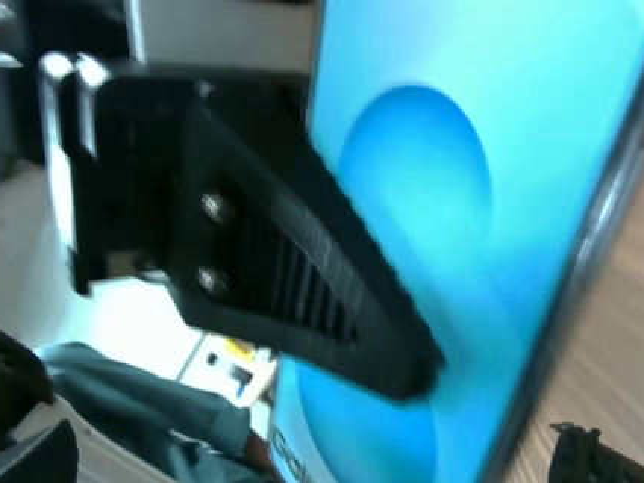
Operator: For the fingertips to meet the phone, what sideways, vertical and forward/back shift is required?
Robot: Right by 2.3 centimetres; up by 6.5 centimetres; back by 0.3 centimetres
